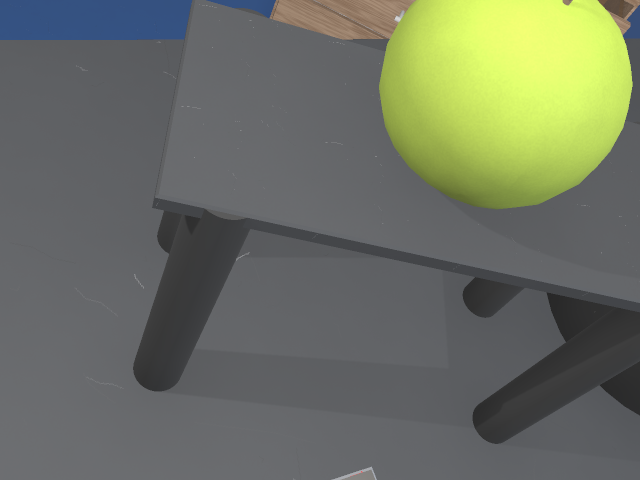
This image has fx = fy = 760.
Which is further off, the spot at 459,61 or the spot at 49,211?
spot at 49,211
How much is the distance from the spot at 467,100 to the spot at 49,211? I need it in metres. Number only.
0.26
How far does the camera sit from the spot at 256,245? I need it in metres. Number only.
0.43
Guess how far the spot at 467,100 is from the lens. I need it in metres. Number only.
0.23
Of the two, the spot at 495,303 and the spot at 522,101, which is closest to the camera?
spot at 522,101
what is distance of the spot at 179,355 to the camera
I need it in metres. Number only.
0.34
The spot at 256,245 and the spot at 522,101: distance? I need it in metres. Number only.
0.23
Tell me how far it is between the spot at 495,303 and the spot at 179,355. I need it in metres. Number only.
0.20
